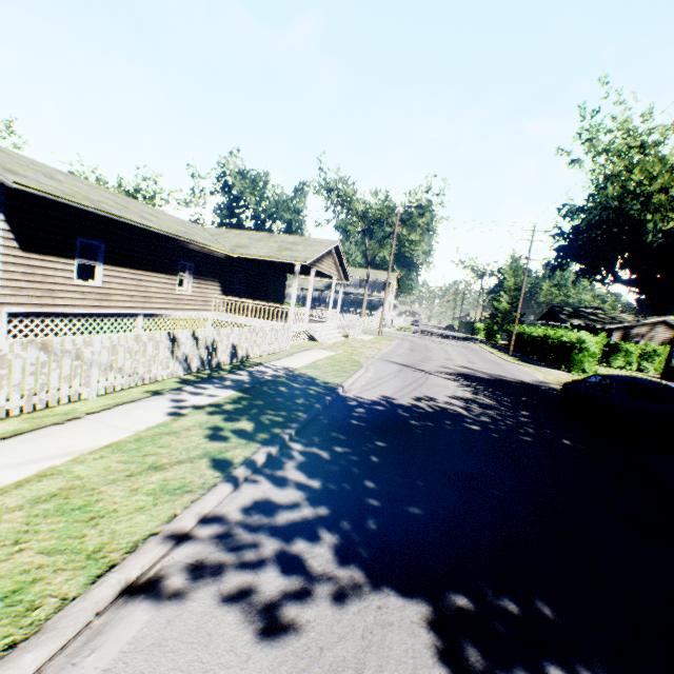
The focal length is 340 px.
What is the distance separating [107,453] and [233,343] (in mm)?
6968

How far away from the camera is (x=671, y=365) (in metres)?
31.9

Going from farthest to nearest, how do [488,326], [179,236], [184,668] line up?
1. [488,326]
2. [179,236]
3. [184,668]

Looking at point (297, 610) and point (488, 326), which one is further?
point (488, 326)

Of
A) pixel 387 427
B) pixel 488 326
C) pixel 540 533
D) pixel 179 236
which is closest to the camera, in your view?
pixel 540 533

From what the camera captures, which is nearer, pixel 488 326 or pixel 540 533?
pixel 540 533

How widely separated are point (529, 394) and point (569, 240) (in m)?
79.8

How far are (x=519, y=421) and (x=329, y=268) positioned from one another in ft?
53.6

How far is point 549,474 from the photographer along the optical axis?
250 inches

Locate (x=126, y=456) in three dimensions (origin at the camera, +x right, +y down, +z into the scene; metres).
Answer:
(-2.90, 1.65, 4.66)

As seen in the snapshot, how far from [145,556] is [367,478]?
10.2 ft

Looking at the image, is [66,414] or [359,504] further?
[66,414]

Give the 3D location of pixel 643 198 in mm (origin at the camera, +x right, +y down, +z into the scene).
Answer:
(31427, -14177, 34500)

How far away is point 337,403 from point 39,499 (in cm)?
623

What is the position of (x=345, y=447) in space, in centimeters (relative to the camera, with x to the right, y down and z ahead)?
(17, 205, 629)

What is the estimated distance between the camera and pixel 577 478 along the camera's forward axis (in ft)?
20.8

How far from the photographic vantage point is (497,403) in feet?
37.9

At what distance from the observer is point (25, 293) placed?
408 inches

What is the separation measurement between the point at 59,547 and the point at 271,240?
66.8 ft

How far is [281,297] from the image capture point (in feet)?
93.5

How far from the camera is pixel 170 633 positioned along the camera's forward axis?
253 centimetres

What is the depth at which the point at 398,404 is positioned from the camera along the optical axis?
966 cm

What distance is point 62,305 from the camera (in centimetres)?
1148
